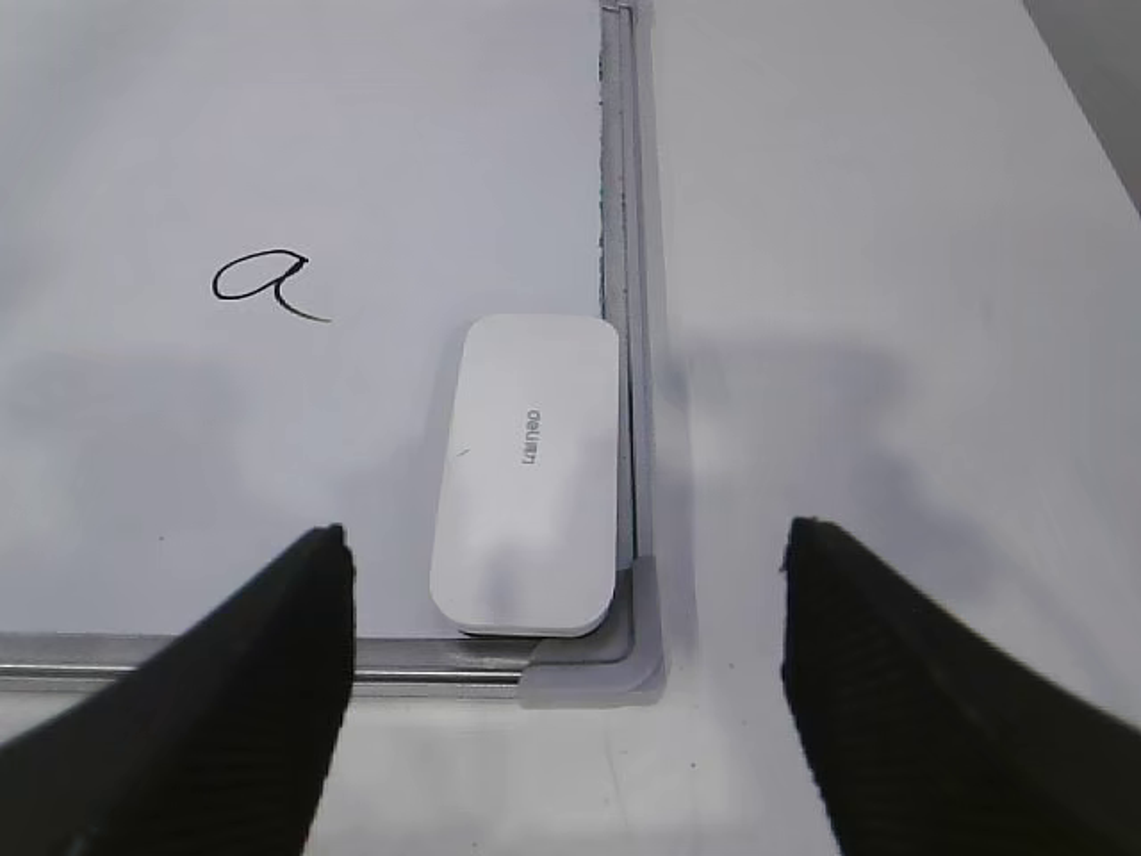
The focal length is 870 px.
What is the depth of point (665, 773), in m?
0.284
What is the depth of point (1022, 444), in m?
0.353
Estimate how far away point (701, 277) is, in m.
0.406
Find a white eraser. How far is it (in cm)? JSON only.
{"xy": [528, 491], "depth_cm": 29.7}
